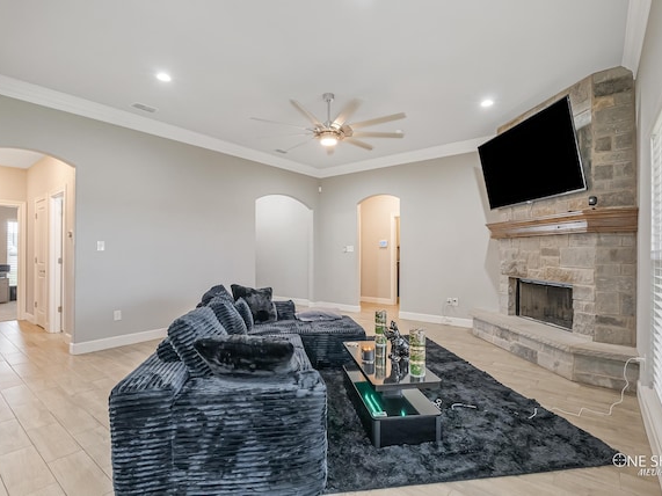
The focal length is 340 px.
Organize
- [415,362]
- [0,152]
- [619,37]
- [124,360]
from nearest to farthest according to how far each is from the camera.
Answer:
[415,362] < [619,37] < [124,360] < [0,152]

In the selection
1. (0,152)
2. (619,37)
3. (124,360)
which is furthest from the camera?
(0,152)

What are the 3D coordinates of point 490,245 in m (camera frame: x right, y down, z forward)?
(2.51, -0.05, 5.35)

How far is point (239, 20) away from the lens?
265 centimetres

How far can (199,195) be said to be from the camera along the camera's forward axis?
17.5ft

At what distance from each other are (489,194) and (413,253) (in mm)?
1705

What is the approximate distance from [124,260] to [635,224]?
5.67 metres

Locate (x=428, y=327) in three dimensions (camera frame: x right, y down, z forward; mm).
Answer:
(1581, 1286, 5552)

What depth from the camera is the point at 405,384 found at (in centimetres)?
217

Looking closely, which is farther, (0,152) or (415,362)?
(0,152)

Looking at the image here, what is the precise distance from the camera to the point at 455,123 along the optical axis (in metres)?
4.75

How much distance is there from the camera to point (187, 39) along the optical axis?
291 cm

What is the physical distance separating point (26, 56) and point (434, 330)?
18.9 feet

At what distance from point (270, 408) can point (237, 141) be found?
187 inches

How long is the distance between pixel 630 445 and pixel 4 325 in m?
8.10

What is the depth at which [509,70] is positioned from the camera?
11.0 feet

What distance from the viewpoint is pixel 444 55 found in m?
3.09

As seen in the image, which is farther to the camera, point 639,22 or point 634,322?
point 634,322

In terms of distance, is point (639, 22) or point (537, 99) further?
point (537, 99)

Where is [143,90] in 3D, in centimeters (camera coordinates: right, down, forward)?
(-208, -174, 383)

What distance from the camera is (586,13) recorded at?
2.54 m

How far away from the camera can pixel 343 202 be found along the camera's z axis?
714 cm

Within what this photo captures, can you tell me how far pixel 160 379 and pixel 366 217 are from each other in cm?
689
